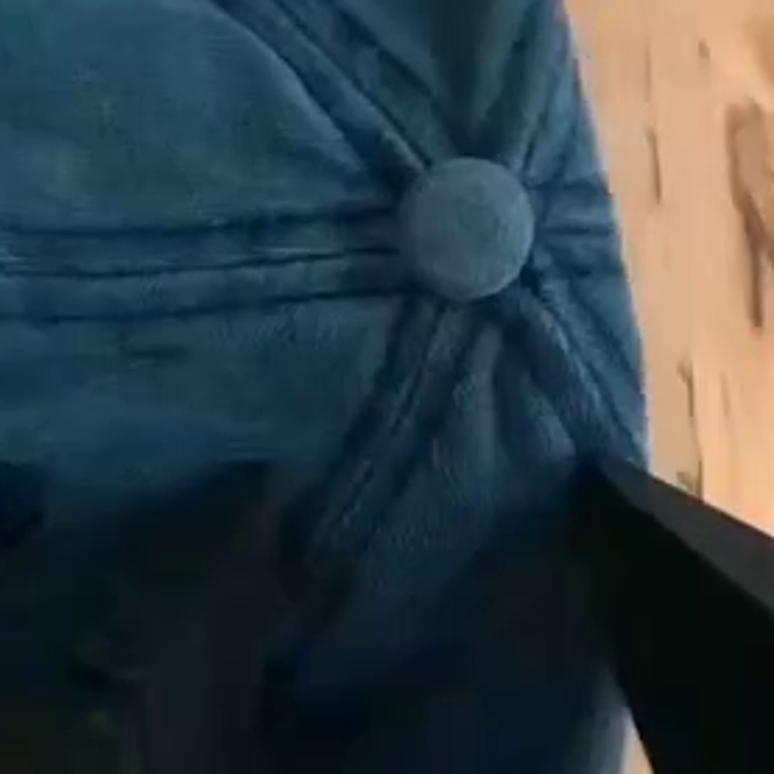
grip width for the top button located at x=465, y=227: 1.6 cm
